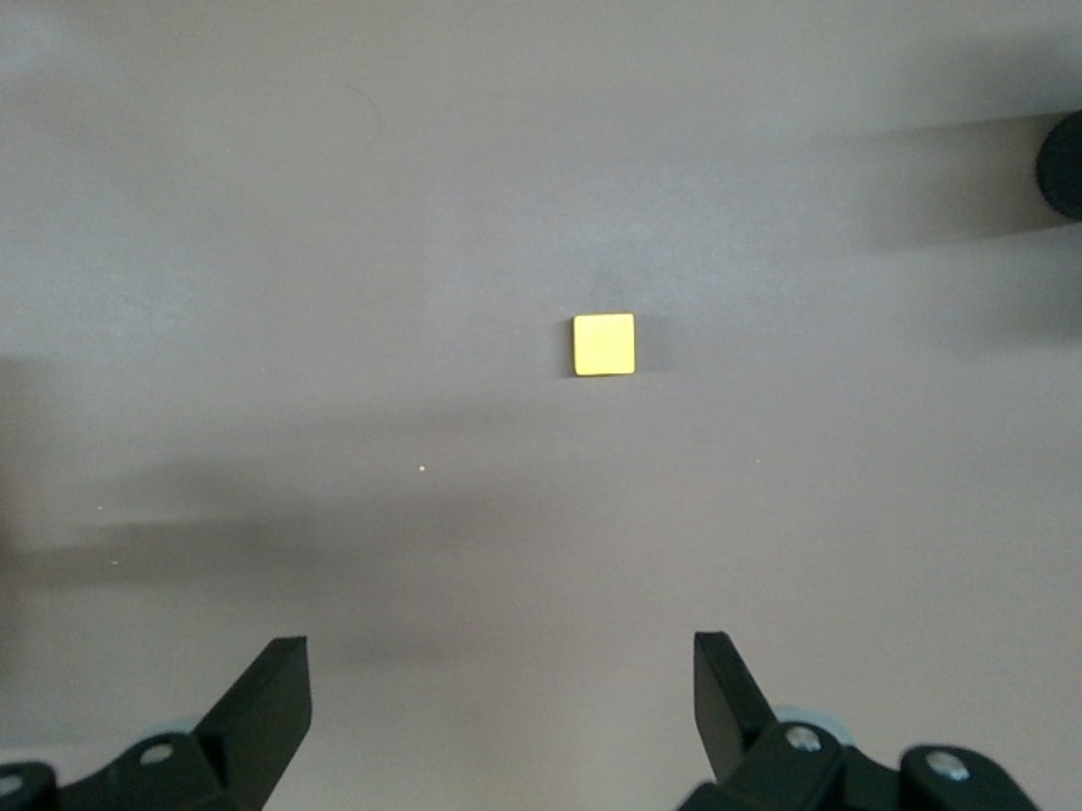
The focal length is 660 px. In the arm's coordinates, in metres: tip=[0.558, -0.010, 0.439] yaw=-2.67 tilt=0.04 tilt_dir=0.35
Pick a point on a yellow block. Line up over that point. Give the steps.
Yellow block: pixel (602, 337)
Spot straight below the gripper: (546, 419)
Error right in the picture ≈ 0.049 m
Error up in the picture ≈ 0.076 m
Picture right, in the arm's axes = (cos(yaw), sin(yaw)) = (cos(-2.67), sin(-2.67)) = (-0.891, -0.454)
Picture up, in the arm's axes = (-sin(yaw), cos(yaw)) = (0.454, -0.891)
Move = error right × picture right + error up × picture up = 0.049 × (-0.891, -0.454) + 0.076 × (0.454, -0.891) = (-0.009, -0.090) m
Goal = tip + move = (0.558, -0.010) + (-0.009, -0.090) = (0.549, -0.100) m
Length of the move = √((-0.009)² + (-0.090)²) = 0.090 m
Lined up already (within 0.02 m)? 0.090 ≥ 0.02, so no
